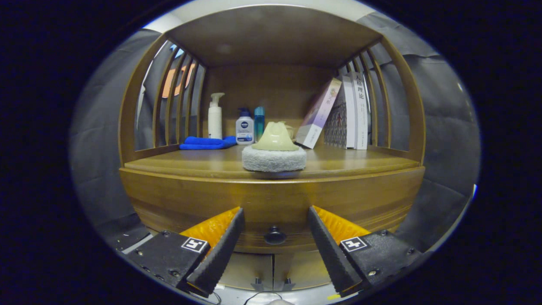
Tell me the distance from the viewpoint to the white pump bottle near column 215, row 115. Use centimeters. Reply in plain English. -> 39.0cm from the camera.
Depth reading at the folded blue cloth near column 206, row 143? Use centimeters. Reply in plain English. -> That's 33.8cm.
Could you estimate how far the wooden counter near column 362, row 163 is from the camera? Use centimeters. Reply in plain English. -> The wooden counter near column 362, row 163 sits about 16.8cm away.
